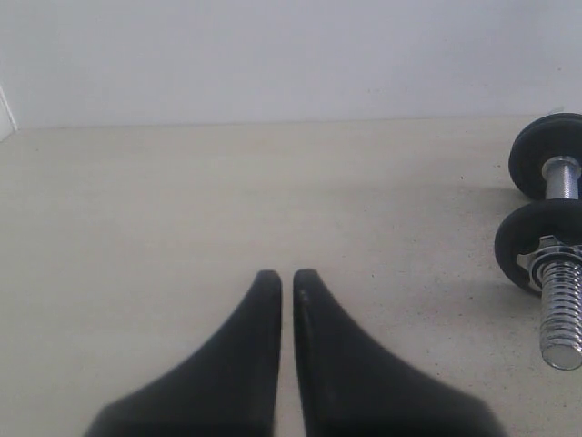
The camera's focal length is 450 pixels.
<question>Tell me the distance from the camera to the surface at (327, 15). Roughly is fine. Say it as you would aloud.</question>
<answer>twenty-three inches</answer>
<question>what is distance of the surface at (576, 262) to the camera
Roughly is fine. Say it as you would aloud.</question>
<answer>eleven inches</answer>
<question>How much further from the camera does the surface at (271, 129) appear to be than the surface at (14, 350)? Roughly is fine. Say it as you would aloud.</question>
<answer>twelve inches</answer>
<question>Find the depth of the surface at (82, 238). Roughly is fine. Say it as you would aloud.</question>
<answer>seventeen inches</answer>
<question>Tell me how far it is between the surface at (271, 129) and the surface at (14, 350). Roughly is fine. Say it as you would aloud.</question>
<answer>sixteen inches</answer>
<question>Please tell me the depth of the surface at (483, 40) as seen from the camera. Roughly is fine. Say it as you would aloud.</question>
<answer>twenty-three inches</answer>
